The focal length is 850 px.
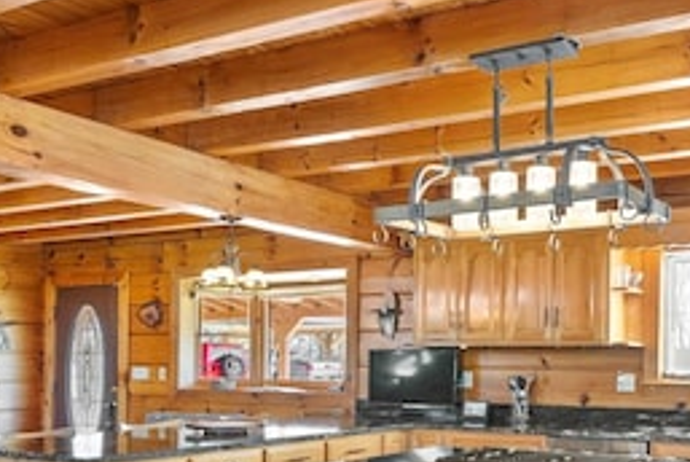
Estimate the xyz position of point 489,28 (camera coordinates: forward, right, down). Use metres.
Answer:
(3.14, 0.53, -0.72)

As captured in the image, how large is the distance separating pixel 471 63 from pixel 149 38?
118 cm

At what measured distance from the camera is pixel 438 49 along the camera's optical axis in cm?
325

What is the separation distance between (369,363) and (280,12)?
12.8 ft

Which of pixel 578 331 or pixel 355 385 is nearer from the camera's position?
pixel 578 331

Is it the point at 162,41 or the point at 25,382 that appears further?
the point at 25,382

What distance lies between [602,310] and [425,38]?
2.43 meters

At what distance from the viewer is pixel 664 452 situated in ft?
14.5

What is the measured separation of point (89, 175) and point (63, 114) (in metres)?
0.28

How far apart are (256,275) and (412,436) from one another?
1.40 meters

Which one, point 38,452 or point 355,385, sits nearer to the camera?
point 38,452

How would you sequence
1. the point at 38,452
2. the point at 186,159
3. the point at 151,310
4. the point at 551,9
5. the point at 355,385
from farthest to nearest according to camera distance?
the point at 151,310 > the point at 355,385 > the point at 186,159 > the point at 38,452 > the point at 551,9

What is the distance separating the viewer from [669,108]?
148 inches

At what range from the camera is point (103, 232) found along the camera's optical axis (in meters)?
7.89

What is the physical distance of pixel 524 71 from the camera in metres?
3.61

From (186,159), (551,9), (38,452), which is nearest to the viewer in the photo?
(551,9)

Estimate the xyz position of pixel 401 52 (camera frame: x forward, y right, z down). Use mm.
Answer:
(3373, 232, -660)

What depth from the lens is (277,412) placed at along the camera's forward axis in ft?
23.7

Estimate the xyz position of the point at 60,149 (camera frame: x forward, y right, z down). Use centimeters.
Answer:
(426, -121, -33)

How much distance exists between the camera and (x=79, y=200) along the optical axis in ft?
19.6

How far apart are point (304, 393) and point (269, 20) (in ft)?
15.0

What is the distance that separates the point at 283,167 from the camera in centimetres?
540

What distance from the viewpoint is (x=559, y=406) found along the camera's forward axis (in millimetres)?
5535
